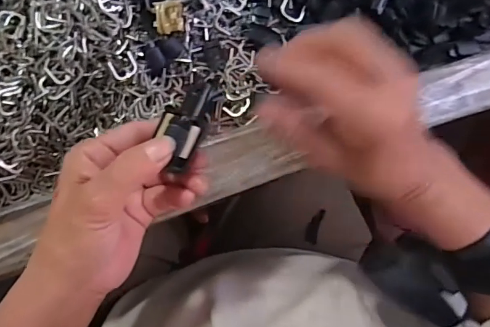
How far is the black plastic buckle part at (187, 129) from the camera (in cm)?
23.7
